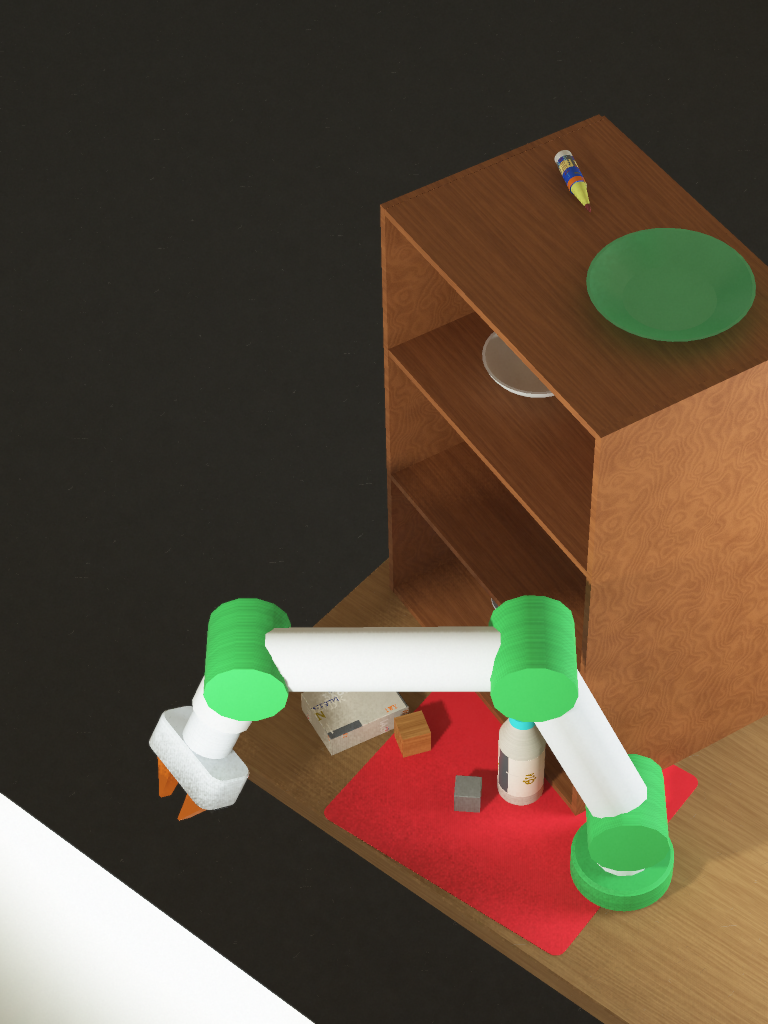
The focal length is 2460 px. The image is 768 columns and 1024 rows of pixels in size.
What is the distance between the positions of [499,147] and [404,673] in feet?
7.476

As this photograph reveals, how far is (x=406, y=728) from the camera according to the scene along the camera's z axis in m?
2.673

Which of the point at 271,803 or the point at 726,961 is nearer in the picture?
the point at 726,961

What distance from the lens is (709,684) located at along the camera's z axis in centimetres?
260.3

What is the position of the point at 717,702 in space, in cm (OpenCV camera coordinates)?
(35.7, 20.4, 263.8)

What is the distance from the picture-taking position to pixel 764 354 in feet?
7.457

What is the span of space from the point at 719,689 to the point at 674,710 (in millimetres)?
59

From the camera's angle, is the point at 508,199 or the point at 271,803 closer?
the point at 508,199

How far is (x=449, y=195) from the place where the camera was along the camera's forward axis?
2434 mm

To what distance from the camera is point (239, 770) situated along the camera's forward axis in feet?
8.023

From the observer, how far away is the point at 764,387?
7.526ft

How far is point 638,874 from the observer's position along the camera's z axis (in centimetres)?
253.7

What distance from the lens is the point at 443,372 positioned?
8.322 feet

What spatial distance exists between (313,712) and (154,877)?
0.796 meters

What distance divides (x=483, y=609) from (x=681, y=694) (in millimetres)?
316

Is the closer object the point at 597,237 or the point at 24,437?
the point at 597,237

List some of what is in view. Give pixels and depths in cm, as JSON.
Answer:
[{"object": "cube", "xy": [412, 733], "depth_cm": 266.9}, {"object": "plate", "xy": [671, 284], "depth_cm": 233.4}]

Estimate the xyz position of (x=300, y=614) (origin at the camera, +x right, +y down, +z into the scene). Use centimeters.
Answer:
(-12.6, 15.4, 371.3)
